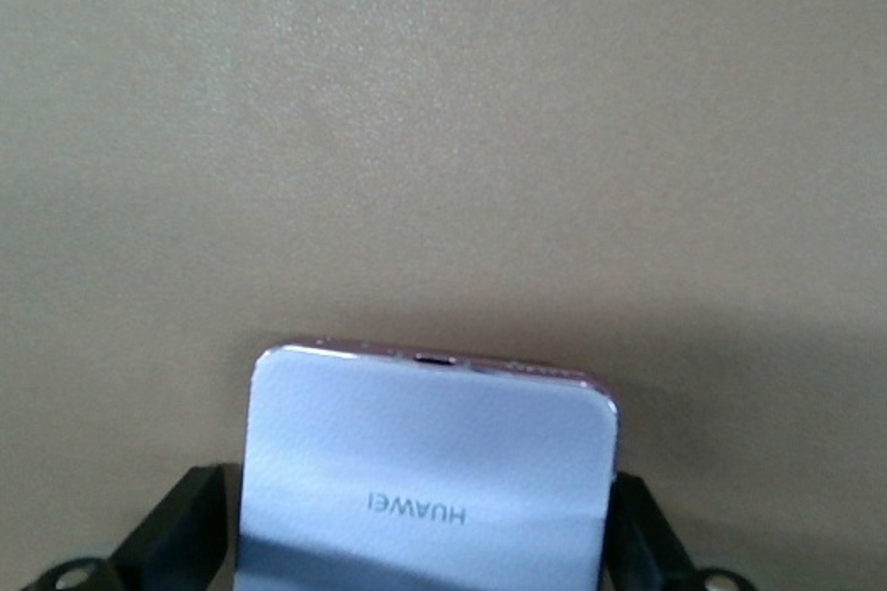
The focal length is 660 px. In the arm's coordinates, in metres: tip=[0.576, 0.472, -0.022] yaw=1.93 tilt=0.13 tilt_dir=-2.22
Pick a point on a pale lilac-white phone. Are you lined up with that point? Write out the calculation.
Pale lilac-white phone: at (429, 520)
Spot straight below the gripper: (421, 488)
Gap right in the picture ≈ 0.006 m
Gap up in the picture ≈ 0.008 m, after correcting for the viewing angle (in raw pixels, the point is below the landing spot)
Picture right, in the arm's axes = (cos(yaw), sin(yaw)) = (cos(1.93), sin(1.93)) = (-0.352, 0.936)
Picture up, in the arm's axes = (-sin(yaw), cos(yaw)) = (-0.936, -0.352)
Move = gap right × picture right + gap up × picture up = 0.006 × (-0.352, 0.936) + 0.008 × (-0.936, -0.352) = (-0.010, 0.003) m
Target = tip + move = (0.576, 0.472) + (-0.010, 0.003) = (0.566, 0.475) m
Length of the move = √((-0.010)² + 0.003²) = 0.010 m
Lined up (within 0.02 m)? 0.010 < 0.02, so yes
